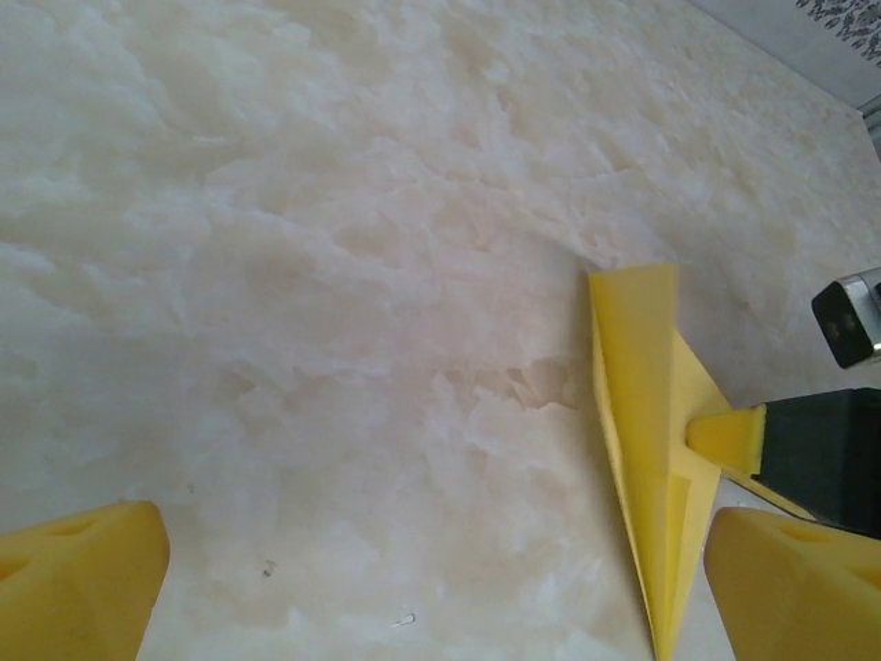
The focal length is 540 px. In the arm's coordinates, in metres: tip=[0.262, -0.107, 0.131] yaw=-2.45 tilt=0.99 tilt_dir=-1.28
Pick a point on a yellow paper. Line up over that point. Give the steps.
Yellow paper: at (653, 386)
Going straight down, the gripper lands at: (261, 554)
Offset right in the picture ≈ 0.164 m
Offset up in the picture ≈ 0.077 m
Picture right, in the arm's axes = (cos(yaw), sin(yaw)) = (cos(-2.45), sin(-2.45)) = (-0.770, -0.638)
Picture up, in the arm's axes = (-sin(yaw), cos(yaw)) = (0.638, -0.770)
Move = offset right × picture right + offset up × picture up = 0.164 × (-0.770, -0.638) + 0.077 × (0.638, -0.770) = (-0.077, -0.164) m
Goal = tip + move = (0.262, -0.107) + (-0.077, -0.164) = (0.185, -0.271) m
Length of the move = √((-0.077)² + (-0.164)²) = 0.181 m
Already lined up (within 0.02 m)? 0.181 ≥ 0.02, so no
